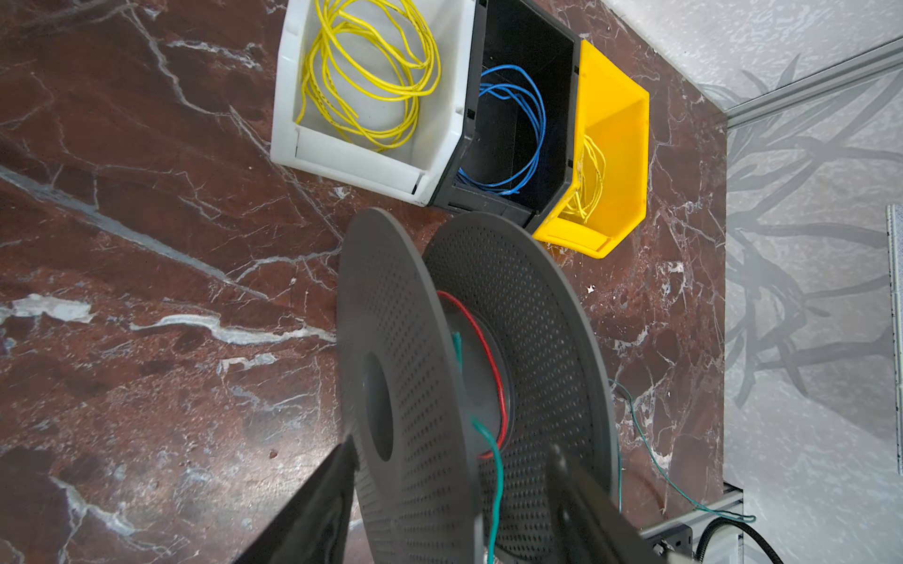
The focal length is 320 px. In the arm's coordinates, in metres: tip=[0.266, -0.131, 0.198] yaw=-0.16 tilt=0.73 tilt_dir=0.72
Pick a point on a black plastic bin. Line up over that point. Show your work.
Black plastic bin: pixel (528, 40)
Where the gripper would land: (329, 364)
Error right in the picture ≈ 0.164 m
Error up in the picture ≈ 0.285 m
Picture right, in the arm's axes = (cos(yaw), sin(yaw)) = (cos(-0.16), sin(-0.16)) = (0.987, -0.159)
Picture up, in the arm's axes = (-sin(yaw), cos(yaw)) = (0.159, 0.987)
Move = error right · picture right + error up · picture up = 0.164 · (0.987, -0.159) + 0.285 · (0.159, 0.987) = (0.207, 0.255) m
New position = tip + move = (0.266, -0.131) + (0.207, 0.255) = (0.473, 0.124) m
Length of the move = √(0.207² + 0.255²) = 0.328 m
Lined up before the move (within 0.02 m)? 0.328 ≥ 0.02, so no
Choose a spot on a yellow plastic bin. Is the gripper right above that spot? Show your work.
Yellow plastic bin: pixel (613, 100)
Where the gripper would land: (329, 364)
Error right in the picture ≈ 0.296 m
Error up in the picture ≈ 0.269 m
Picture right, in the arm's axes = (cos(yaw), sin(yaw)) = (cos(-0.16), sin(-0.16)) = (0.987, -0.159)
Picture up, in the arm's axes = (-sin(yaw), cos(yaw)) = (0.159, 0.987)
Move = error right · picture right + error up · picture up = 0.296 · (0.987, -0.159) + 0.269 · (0.159, 0.987) = (0.335, 0.218) m
New position = tip + move = (0.266, -0.131) + (0.335, 0.218) = (0.601, 0.087) m
Length of the move = √(0.335² + 0.218²) = 0.400 m
Lined up (within 0.02 m)? 0.400 ≥ 0.02, so no
